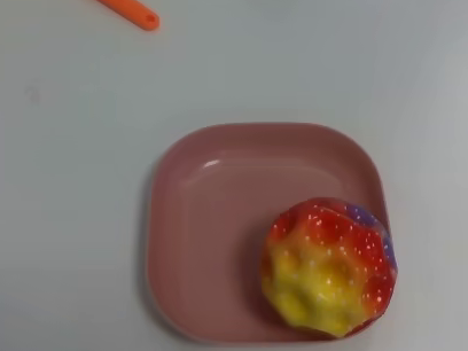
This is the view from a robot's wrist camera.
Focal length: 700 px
Where in the image do you see the ball, and how far from the camera (in inches)? 328,267, 13 inches
